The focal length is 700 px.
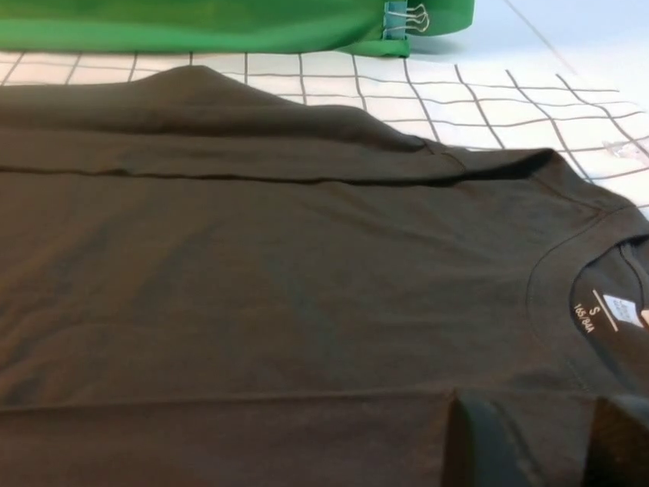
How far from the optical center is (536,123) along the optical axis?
555mm

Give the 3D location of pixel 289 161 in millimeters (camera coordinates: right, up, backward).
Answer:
(-24, 56, -474)

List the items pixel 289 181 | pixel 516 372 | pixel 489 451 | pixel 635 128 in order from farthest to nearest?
1. pixel 635 128
2. pixel 289 181
3. pixel 516 372
4. pixel 489 451

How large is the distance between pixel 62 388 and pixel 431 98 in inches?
15.44

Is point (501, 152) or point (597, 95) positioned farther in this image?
point (597, 95)

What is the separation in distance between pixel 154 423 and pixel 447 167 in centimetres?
28.0

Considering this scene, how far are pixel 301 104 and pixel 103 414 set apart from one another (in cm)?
30.4

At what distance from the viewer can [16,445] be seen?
0.878 ft

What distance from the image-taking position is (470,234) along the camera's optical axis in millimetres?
421

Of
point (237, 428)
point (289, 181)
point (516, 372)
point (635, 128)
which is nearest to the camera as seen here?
point (237, 428)

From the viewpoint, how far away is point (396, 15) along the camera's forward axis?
0.62m

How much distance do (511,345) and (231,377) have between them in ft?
0.45

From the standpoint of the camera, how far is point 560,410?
1.009 ft

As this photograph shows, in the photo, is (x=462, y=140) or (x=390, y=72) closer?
(x=462, y=140)

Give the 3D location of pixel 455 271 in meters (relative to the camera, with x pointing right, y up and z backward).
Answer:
(0.073, -0.015, -0.390)

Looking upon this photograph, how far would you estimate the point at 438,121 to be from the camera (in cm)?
54.3

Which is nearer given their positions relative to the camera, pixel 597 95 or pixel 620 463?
pixel 620 463

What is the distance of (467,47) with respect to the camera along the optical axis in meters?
0.69

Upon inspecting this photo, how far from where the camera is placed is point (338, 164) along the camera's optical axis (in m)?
0.47

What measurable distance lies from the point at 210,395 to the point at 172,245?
11.5cm

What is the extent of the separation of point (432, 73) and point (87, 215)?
34.9cm

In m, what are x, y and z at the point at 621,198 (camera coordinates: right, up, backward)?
(0.190, 0.028, -0.459)

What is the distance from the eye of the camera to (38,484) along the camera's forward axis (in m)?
0.25
